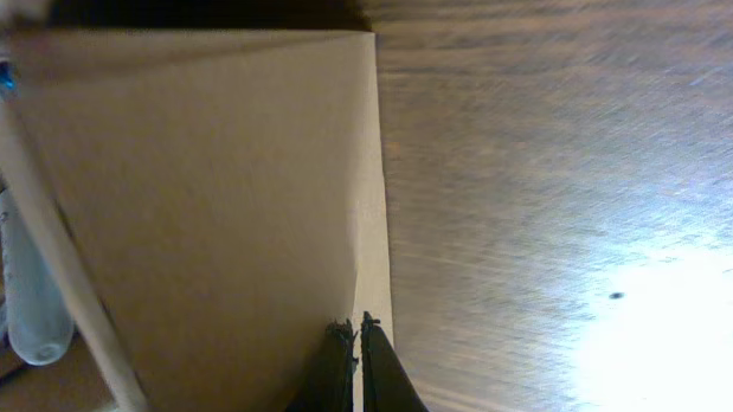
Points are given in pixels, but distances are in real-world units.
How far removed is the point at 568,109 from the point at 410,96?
4.5 centimetres

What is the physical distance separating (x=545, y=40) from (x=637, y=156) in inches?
1.64

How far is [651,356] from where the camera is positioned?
133 mm

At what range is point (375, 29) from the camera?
0.374 feet

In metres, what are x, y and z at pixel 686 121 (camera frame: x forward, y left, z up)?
(0.101, -0.084, 0.022)

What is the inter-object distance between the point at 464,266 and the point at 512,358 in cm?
4.5

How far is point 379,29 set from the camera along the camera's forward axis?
0.373ft

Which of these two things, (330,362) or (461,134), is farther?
(461,134)

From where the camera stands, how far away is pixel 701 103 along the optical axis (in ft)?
0.323

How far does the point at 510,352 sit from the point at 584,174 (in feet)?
0.249

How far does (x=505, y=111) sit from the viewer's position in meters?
0.113

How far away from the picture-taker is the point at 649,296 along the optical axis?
12.4cm

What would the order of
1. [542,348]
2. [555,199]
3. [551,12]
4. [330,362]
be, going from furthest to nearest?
[542,348]
[555,199]
[551,12]
[330,362]

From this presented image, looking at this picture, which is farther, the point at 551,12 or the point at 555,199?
the point at 555,199

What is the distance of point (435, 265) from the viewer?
0.471 ft

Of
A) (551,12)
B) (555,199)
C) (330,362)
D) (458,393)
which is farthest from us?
(458,393)

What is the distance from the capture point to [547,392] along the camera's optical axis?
0.154m

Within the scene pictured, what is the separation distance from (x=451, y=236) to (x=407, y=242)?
1.6 cm

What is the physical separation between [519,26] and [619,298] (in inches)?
3.66

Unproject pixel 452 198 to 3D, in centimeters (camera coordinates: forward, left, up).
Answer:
(13.0, -2.9, 0.3)

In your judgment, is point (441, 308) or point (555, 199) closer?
point (555, 199)

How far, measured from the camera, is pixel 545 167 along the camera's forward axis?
0.117 m

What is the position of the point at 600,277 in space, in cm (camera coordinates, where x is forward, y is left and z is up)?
(12.6, -7.7, -2.3)
